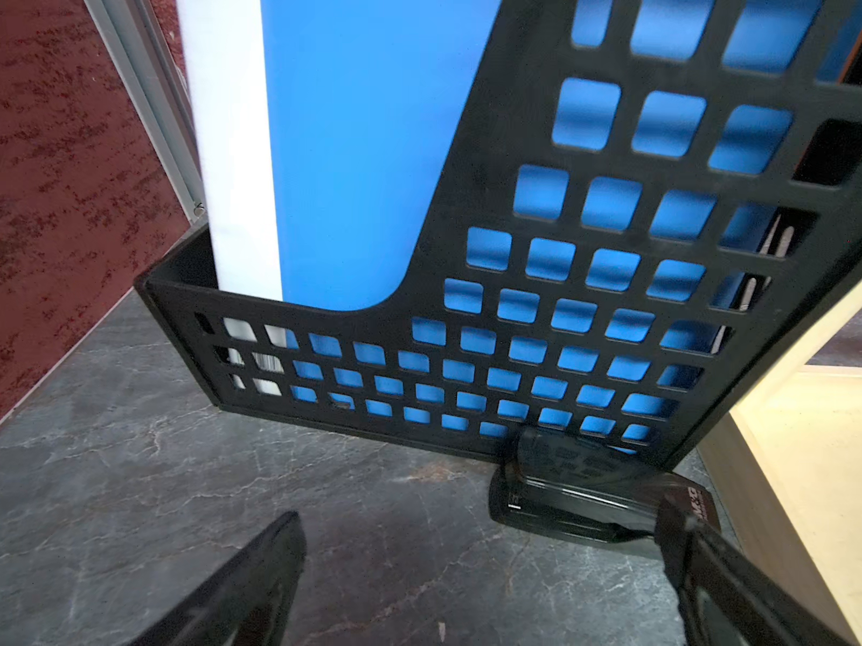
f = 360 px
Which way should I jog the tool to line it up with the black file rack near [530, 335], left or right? right
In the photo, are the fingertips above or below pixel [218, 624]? above
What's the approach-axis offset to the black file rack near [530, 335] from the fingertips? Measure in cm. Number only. 6.1
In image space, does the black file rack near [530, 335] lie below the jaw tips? no
